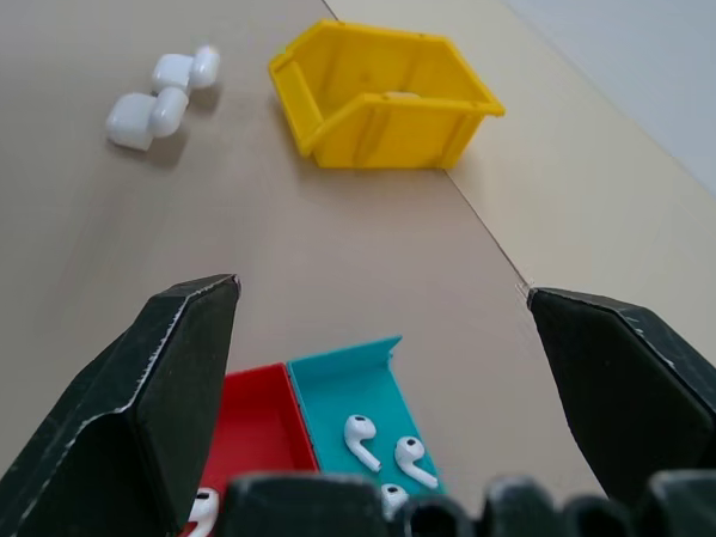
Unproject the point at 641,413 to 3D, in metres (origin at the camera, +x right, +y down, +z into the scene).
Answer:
(0.041, 0.021, 0.067)

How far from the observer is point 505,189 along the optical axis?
461mm

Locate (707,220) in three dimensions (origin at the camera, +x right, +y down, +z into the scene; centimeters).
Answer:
(40.8, -5.6, 54.6)

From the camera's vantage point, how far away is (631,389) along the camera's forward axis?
69 millimetres

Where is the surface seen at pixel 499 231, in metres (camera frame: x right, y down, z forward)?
(0.124, -0.033, 0.417)

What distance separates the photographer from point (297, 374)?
0.26 metres

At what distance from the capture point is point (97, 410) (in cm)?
5.6

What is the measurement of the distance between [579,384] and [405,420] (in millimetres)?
204

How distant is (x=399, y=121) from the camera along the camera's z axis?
0.37m

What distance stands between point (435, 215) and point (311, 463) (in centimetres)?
24.6

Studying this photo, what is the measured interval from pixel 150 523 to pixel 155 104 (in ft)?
1.11

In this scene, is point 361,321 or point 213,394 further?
point 361,321

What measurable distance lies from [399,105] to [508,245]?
0.505 feet

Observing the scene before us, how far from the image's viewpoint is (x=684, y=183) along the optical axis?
58.2cm

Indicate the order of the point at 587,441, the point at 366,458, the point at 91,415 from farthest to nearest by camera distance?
the point at 366,458
the point at 587,441
the point at 91,415

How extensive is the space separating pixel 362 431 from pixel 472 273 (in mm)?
172

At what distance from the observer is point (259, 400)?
25.1 cm

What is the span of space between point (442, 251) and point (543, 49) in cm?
53.8

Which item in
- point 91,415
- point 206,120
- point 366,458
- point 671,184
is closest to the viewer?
point 91,415

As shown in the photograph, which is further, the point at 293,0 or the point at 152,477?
the point at 293,0

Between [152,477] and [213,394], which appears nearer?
[152,477]

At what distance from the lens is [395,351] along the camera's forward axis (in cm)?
30.6

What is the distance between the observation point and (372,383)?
0.28 metres
